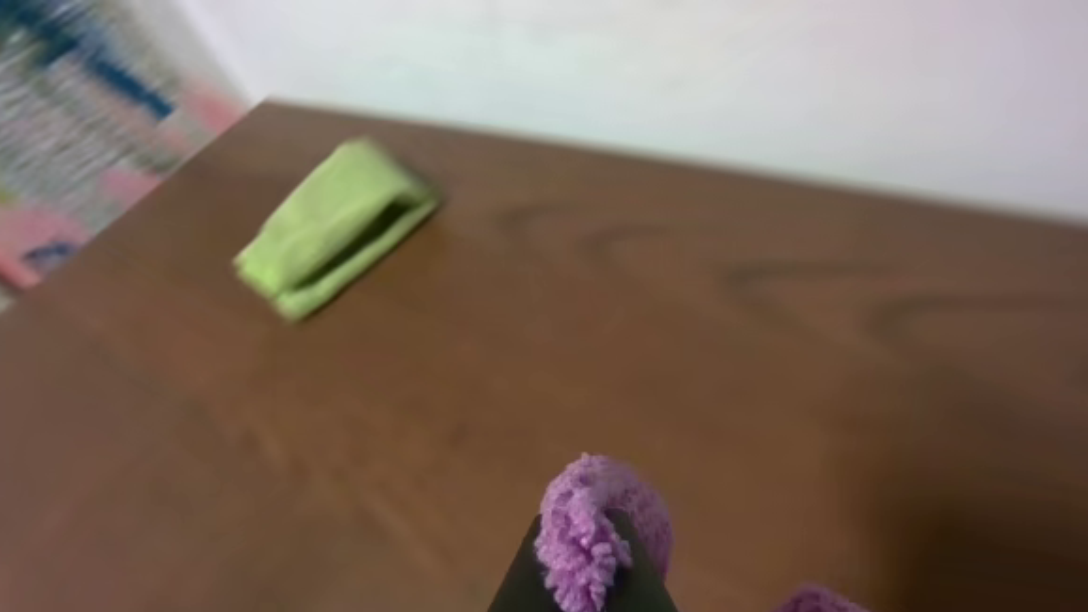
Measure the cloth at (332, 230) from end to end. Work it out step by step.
True span ≈ 15.6 cm
Opposite edges: (268, 296), (398, 165)
Span in pixels = √((398 − 268)² + (296 − 165)²) = 185 px
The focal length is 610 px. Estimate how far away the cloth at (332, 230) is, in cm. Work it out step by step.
Distance = focal length × true span / span in pixels = 610 × 15.6 / 185 = 51.4 cm
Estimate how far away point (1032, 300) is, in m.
0.328
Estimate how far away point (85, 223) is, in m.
0.825
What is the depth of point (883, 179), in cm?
41.3
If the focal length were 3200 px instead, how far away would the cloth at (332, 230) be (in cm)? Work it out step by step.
Distance = focal length × true span / span in pixels = 3200 × 15.6 / 185 = 269.8 cm
